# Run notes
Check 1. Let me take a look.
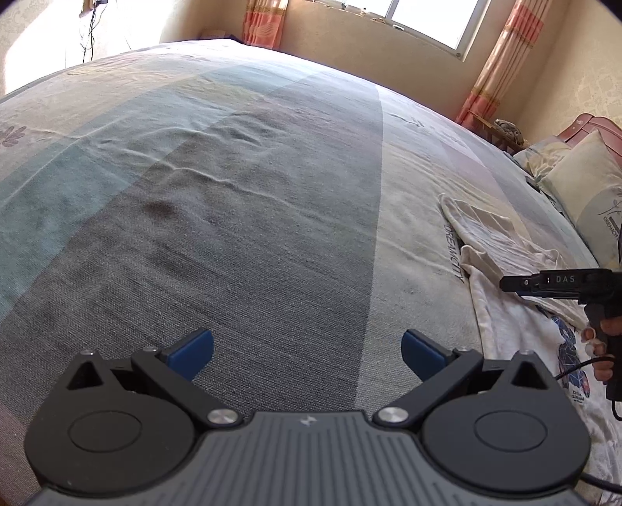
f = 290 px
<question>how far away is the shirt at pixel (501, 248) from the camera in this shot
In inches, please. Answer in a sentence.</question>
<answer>The depth is 14.4in.</answer>
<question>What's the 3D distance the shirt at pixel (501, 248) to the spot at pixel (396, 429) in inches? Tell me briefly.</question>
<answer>Around 16.4in.</answer>
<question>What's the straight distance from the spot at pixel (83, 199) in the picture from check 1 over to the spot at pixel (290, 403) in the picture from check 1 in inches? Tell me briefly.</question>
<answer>Somewhere around 9.5in.</answer>
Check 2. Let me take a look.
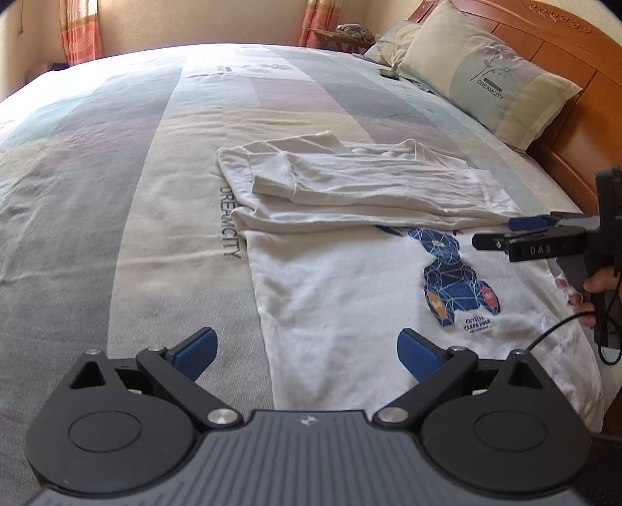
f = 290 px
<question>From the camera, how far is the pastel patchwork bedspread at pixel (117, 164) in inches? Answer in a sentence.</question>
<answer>It's roughly 11.7in from the lens.</answer>
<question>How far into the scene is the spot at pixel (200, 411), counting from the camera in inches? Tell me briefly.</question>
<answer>Roughly 2.4in.</answer>
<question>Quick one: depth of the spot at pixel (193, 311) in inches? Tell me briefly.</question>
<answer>Somewhere near 7.9in.</answer>
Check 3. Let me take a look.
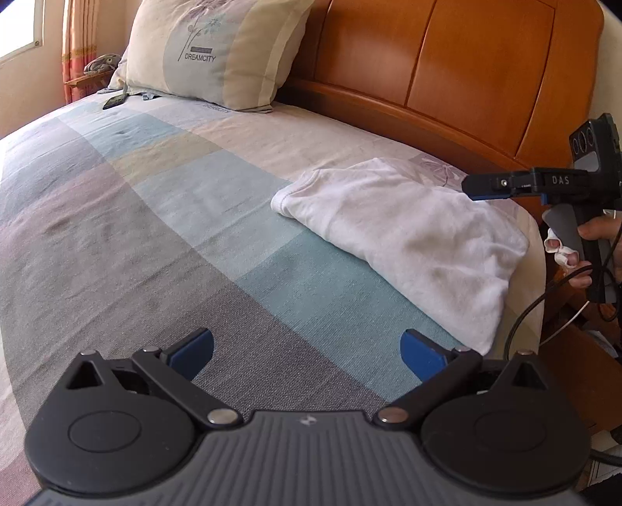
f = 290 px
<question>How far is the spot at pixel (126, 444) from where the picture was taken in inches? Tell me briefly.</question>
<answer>Maybe 1.8in.</answer>
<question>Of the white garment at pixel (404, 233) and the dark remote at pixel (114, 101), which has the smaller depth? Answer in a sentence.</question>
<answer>It looks like the white garment is nearer.</answer>
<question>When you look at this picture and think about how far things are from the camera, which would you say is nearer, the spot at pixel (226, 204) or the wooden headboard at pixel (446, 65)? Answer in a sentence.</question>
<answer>That would be the spot at pixel (226, 204).</answer>
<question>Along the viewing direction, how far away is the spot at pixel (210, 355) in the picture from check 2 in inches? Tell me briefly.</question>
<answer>Around 5.1in.</answer>
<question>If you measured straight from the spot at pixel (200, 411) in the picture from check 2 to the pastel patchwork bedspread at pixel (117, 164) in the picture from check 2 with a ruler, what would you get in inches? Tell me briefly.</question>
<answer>About 14.2in.</answer>
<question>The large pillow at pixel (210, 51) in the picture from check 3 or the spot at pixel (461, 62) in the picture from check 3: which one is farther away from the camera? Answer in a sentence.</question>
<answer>That's the large pillow at pixel (210, 51) in the picture from check 3.</answer>
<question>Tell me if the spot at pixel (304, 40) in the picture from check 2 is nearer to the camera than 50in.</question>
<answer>No.</answer>
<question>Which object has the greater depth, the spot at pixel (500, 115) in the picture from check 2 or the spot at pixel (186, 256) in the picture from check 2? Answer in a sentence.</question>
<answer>That would be the spot at pixel (500, 115) in the picture from check 2.</answer>
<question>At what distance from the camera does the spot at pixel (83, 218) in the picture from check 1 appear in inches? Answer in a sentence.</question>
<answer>It's about 7.3in away.</answer>
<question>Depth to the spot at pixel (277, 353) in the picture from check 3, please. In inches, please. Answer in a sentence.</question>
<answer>I'd estimate 8.4in.</answer>
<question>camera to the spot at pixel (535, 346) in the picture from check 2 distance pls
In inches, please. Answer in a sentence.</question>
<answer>The camera is 9.2in from the spot at pixel (535, 346) in the picture from check 2.</answer>
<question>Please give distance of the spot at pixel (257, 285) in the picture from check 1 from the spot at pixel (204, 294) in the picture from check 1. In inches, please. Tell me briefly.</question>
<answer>approx 1.5in</answer>
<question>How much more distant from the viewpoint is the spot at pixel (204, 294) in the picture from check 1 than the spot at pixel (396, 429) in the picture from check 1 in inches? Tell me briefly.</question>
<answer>Just about 4.9in.</answer>
